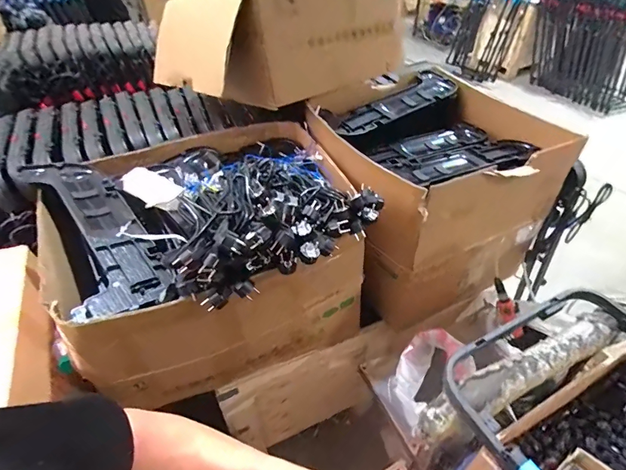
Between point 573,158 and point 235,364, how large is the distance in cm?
103.0

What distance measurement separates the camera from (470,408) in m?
0.703

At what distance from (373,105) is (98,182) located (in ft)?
2.621

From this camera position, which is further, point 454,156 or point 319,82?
point 319,82

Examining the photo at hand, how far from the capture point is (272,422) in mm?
1285

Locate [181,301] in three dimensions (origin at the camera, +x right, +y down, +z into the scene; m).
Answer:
(-0.232, 0.118, 0.674)

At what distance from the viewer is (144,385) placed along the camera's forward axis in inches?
33.70

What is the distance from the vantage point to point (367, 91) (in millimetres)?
1252

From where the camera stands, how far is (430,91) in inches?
48.27

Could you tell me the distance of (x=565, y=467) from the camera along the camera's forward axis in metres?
0.724

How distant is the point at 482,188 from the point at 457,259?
0.714 feet

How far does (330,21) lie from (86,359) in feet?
3.484

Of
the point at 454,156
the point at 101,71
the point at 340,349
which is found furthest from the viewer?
the point at 101,71

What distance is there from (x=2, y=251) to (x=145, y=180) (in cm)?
43.1

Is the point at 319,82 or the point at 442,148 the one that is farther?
the point at 319,82

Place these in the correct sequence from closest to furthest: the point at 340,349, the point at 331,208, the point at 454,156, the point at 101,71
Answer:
the point at 331,208
the point at 454,156
the point at 340,349
the point at 101,71

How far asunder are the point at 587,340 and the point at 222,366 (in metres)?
0.841

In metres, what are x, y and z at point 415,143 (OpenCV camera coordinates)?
(0.304, -0.269, 1.102)

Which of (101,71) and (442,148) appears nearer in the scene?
(442,148)

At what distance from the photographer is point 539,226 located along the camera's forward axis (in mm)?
1137

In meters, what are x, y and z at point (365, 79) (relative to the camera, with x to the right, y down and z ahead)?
(0.182, -0.531, 1.278)

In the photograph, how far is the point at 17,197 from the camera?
104.9 cm

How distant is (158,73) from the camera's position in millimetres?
1403
